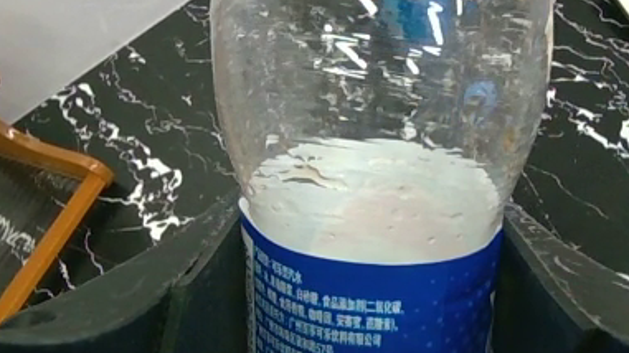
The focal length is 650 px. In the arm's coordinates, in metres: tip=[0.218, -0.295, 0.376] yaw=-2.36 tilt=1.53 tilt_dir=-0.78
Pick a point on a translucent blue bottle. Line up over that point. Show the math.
Translucent blue bottle: pixel (382, 14)
Spot straight below the gripper: (378, 203)
Offset right in the picture ~ 0.011 m
Offset up in the picture ~ -0.006 m (measured in the arm's xy plane; from this camera angle, the point appears above the landing spot)
Picture right, in the arm's axes = (cos(yaw), sin(yaw)) = (cos(-2.36), sin(-2.36)) = (-0.710, -0.704)
Picture up, in the arm's axes = (-sin(yaw), cos(yaw)) = (0.704, -0.710)
Move = offset right * picture right + offset up * picture up = 0.011 * (-0.710, -0.704) + (-0.006) * (0.704, -0.710) = (-0.012, -0.003) m
Target = tip + move = (0.218, -0.295) + (-0.012, -0.003) = (0.206, -0.298) m
Length of the move = sqrt((-0.012)**2 + (-0.003)**2) = 0.012 m
Lined up before the move (within 0.02 m)? 0.012 < 0.02, so yes
